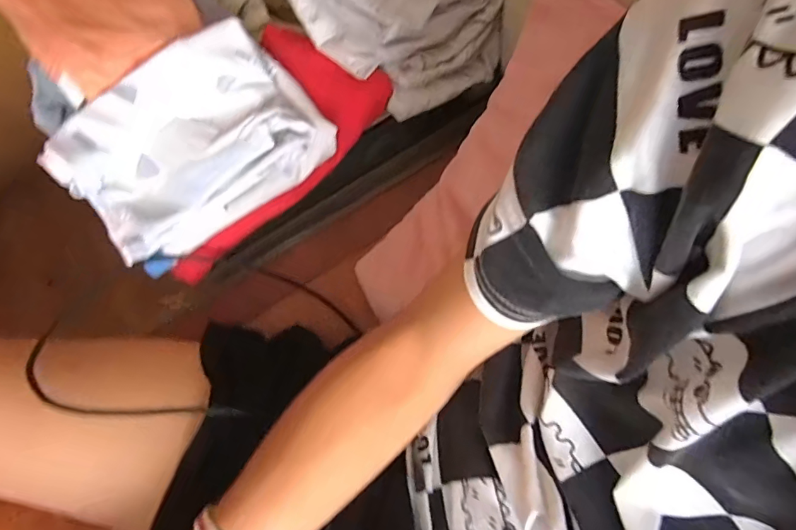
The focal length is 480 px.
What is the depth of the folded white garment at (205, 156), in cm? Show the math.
Edges: (97, 216), (292, 77)
Physical size ~ 23.4 cm
Size in pixels = sqrt((292 - 97)**2 + (216 - 77)**2) = 239 px
Distance from the camera = focal length * physical size / size in pixels = 480 * 23.4 / 239 = 47.0 cm
